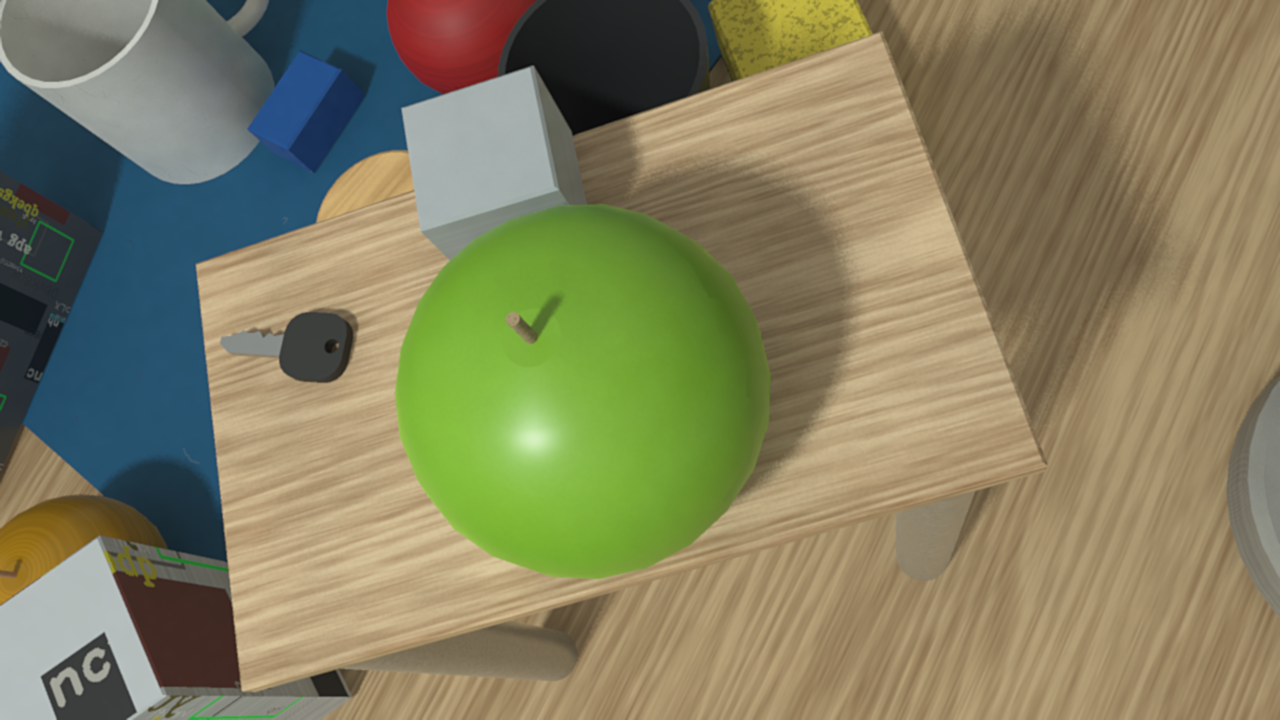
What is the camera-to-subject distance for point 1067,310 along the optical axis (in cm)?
45.1

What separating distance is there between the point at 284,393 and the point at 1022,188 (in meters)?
0.33

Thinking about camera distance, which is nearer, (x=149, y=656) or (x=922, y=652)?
(x=149, y=656)

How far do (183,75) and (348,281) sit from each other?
27.5 cm

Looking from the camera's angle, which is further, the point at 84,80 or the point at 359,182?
the point at 84,80

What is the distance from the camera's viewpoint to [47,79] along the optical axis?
519mm

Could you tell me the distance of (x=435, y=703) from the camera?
46.1 centimetres

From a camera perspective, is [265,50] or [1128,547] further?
[265,50]

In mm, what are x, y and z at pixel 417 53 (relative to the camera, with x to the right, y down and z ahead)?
(-100, -138, 492)

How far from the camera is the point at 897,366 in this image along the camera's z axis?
0.826 feet

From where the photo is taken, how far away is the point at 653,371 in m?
0.19

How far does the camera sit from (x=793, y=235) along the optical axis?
26.7cm

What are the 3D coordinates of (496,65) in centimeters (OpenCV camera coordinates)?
(-6.5, -13.3, 49.3)

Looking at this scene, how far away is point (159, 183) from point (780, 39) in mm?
331

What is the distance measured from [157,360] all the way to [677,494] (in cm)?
41.8

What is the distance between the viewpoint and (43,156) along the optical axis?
0.59 metres

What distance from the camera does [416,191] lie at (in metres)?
0.25
